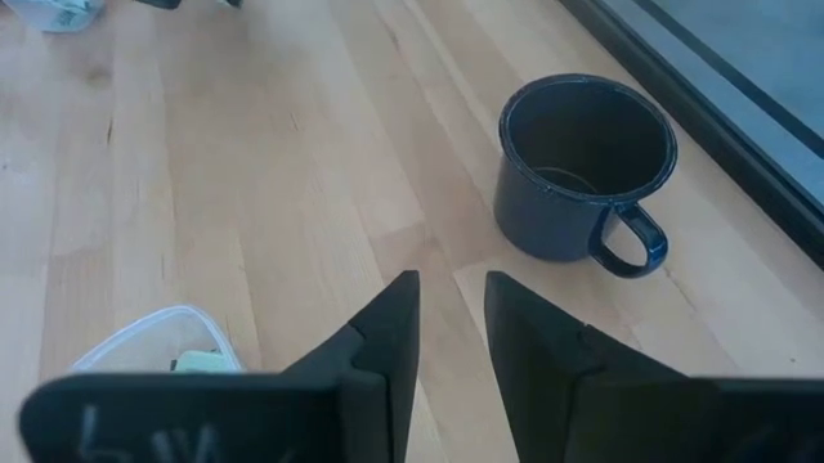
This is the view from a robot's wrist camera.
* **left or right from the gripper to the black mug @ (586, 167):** right
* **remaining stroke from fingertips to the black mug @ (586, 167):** 0.217 m
